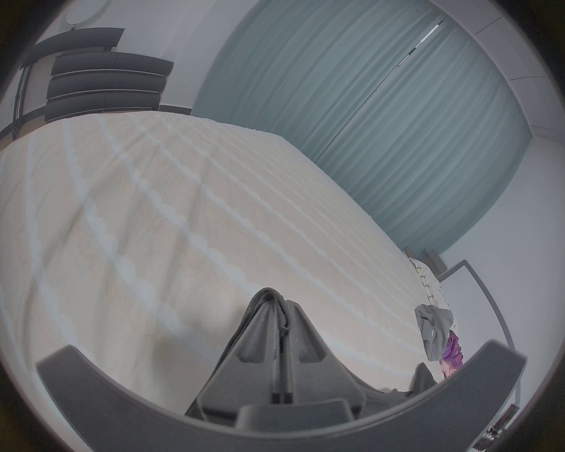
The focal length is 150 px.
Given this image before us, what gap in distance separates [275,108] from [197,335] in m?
1.623

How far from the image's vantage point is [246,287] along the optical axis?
0.507 ft

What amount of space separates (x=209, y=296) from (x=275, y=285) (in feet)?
0.262

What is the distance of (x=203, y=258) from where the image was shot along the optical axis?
14.6 cm

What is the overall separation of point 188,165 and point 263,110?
144.2cm

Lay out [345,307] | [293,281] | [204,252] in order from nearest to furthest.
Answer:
[204,252]
[293,281]
[345,307]

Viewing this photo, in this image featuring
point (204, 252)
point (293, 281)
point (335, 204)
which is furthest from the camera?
point (335, 204)

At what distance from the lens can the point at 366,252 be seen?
0.455 m

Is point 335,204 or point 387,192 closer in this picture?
point 335,204

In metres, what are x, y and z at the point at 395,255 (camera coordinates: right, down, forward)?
(0.673, 0.178, 0.764)

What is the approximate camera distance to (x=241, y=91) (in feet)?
3.994

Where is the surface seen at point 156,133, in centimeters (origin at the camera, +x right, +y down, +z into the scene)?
(-25.3, -18.7, 22.4)

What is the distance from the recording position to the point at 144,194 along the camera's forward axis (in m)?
0.141

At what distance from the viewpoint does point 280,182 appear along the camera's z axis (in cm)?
39.8

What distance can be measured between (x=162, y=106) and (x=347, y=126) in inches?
77.75

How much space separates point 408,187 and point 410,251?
26.69 inches

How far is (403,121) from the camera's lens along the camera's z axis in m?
0.889

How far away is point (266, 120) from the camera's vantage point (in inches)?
50.70

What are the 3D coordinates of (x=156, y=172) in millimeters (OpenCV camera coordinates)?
(-178, -77, 172)

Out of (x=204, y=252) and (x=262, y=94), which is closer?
(x=204, y=252)

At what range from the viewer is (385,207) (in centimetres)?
125.3

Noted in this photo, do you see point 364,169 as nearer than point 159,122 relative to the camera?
No

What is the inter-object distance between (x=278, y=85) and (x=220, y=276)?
64.73 inches
